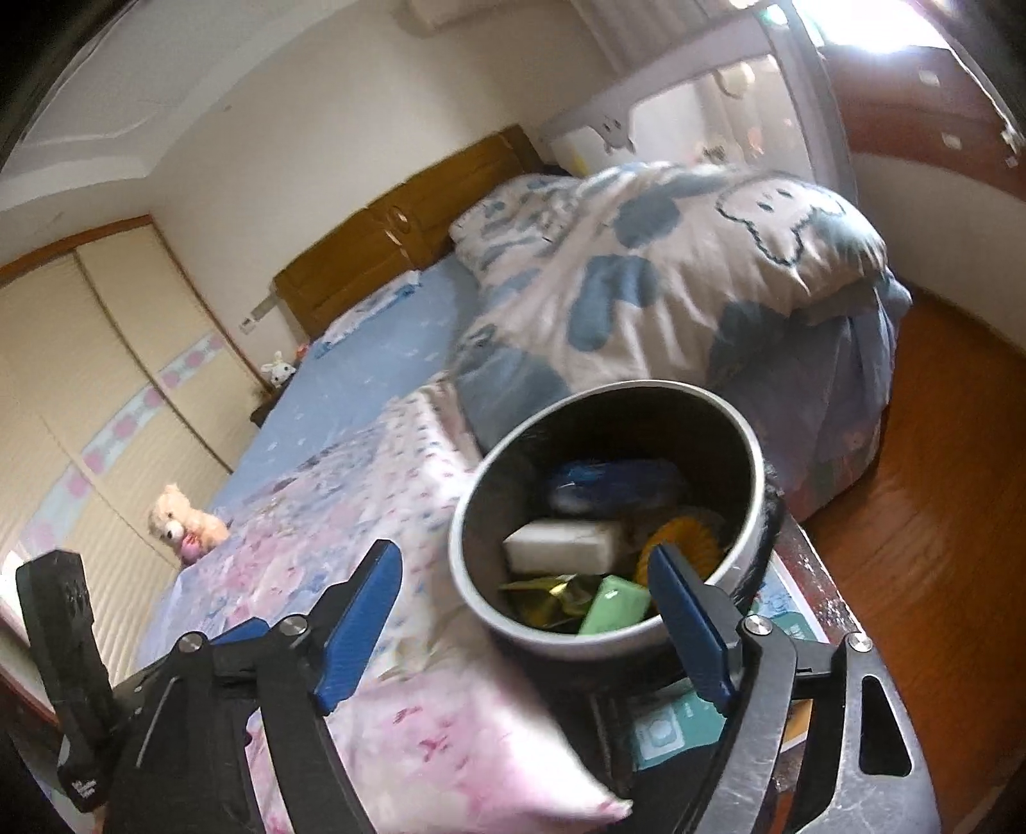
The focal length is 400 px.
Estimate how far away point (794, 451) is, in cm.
46.9
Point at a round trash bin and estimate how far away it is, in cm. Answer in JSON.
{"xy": [471, 577], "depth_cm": 23.4}
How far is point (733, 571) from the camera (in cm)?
15.7
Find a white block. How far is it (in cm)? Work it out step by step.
Position in the image: (565, 544)
Endpoints: (503, 546), (629, 548)
Span in pixels = √((629 − 503)² + (548 − 546)²) = 126 px
Real span ≈ 9.3 cm
Distance from the camera = focal length × real span ÷ span in pixels = 400 × 9.3 ÷ 126 = 29.5 cm
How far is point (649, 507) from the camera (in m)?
0.279
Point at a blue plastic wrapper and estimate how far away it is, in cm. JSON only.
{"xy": [610, 484], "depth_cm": 28.7}
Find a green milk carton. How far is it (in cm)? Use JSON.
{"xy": [615, 602], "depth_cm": 21.3}
